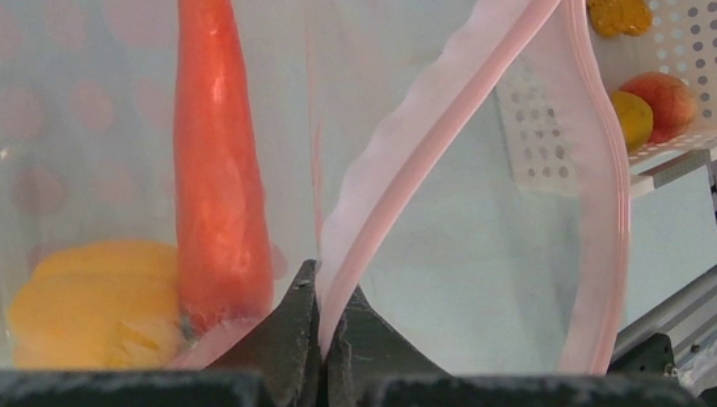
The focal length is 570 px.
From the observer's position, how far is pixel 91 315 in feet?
0.871

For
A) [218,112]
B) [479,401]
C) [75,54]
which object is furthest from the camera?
[75,54]

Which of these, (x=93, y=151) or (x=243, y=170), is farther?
(x=93, y=151)

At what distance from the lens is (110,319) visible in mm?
265

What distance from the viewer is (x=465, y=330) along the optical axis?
446 mm

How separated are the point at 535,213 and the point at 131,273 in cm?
33.1

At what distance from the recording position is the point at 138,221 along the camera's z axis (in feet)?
1.034

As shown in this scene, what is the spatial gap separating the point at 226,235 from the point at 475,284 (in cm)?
28.1

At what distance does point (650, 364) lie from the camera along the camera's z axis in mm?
549

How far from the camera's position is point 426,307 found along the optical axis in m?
0.425

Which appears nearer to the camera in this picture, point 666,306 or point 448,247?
point 448,247

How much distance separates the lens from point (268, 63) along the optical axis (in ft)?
1.188

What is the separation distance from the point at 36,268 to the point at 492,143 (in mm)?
331

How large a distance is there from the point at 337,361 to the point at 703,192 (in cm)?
64.7

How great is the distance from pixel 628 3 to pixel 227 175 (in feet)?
1.433

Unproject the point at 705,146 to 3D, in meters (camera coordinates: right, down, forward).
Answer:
(0.288, -0.048, 0.479)

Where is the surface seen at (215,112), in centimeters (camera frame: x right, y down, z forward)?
(-5.2, -3.3, 20.4)

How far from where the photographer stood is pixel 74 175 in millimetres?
298

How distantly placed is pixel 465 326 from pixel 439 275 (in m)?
0.050

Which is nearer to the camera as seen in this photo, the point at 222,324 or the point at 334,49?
the point at 222,324

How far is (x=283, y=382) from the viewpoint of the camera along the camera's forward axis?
7.4 cm

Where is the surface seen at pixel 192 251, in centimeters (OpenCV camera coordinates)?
(-6.5, 1.9, 21.8)

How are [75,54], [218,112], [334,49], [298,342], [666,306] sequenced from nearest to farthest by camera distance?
1. [298,342]
2. [218,112]
3. [75,54]
4. [334,49]
5. [666,306]
